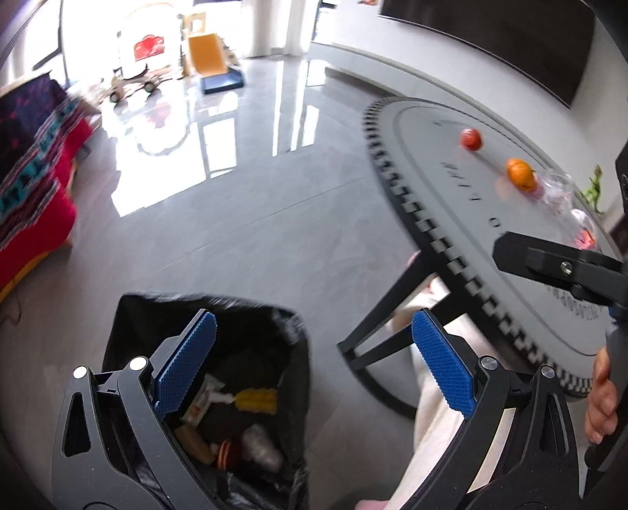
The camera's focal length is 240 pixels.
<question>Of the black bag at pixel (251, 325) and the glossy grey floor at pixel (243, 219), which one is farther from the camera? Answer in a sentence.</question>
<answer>The glossy grey floor is further away.</answer>
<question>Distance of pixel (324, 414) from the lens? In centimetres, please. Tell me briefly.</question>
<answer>Depth: 42.2 centimeters.</answer>
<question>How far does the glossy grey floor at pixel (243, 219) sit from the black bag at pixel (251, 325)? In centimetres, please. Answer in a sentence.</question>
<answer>My estimate is 41.8 centimeters.</answer>
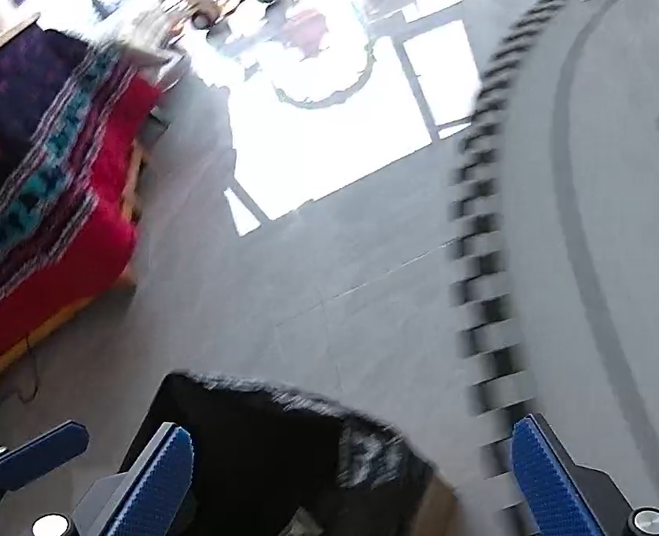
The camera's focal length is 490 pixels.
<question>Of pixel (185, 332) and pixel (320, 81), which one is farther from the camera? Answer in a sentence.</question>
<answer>Pixel (320, 81) is further away.</answer>
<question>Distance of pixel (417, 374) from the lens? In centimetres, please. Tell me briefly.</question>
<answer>Depth: 62.5 centimeters.</answer>
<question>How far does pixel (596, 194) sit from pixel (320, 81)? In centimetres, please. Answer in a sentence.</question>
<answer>My estimate is 121.7 centimeters.</answer>
